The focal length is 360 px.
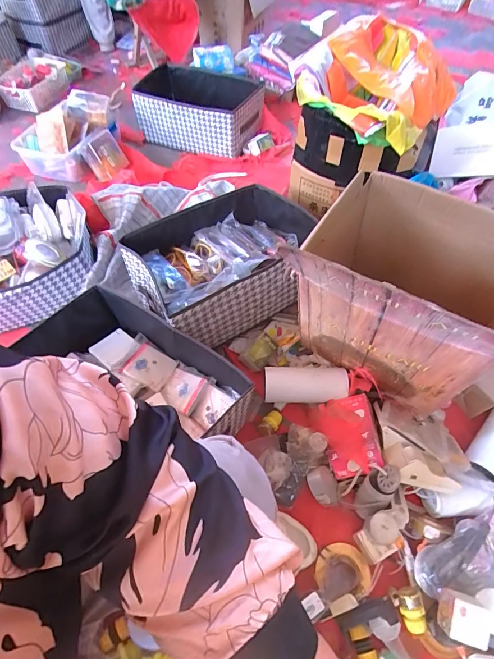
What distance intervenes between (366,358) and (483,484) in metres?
0.33

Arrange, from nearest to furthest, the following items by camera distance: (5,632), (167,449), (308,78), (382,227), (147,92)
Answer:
1. (5,632)
2. (167,449)
3. (382,227)
4. (308,78)
5. (147,92)

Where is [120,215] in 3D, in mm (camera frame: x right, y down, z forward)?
(-350, -316, 1013)

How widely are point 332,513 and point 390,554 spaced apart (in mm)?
120

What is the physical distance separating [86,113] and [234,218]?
0.82m

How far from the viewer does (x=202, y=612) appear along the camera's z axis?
20.9 centimetres

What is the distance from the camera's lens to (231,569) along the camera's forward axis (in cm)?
21.6

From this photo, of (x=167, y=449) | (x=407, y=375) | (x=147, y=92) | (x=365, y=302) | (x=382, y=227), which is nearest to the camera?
(x=167, y=449)

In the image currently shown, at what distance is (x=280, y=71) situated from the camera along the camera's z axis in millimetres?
1580

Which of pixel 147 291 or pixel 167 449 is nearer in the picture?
pixel 167 449

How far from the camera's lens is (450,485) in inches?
25.60

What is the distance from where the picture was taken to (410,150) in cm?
84.6

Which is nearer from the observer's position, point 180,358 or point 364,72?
point 180,358

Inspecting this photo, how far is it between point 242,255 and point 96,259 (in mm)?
385

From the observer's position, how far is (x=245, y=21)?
5.383ft

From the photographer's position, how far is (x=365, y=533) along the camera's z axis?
0.66m

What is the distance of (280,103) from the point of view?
62.38 inches

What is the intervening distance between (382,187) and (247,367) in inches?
18.72

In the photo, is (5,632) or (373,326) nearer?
(5,632)

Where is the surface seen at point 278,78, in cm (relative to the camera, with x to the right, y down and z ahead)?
(13.4, -108.4, 157.3)

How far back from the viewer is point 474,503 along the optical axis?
676 millimetres

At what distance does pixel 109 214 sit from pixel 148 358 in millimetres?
495

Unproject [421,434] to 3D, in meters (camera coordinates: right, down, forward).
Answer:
(0.341, 0.205, 0.713)
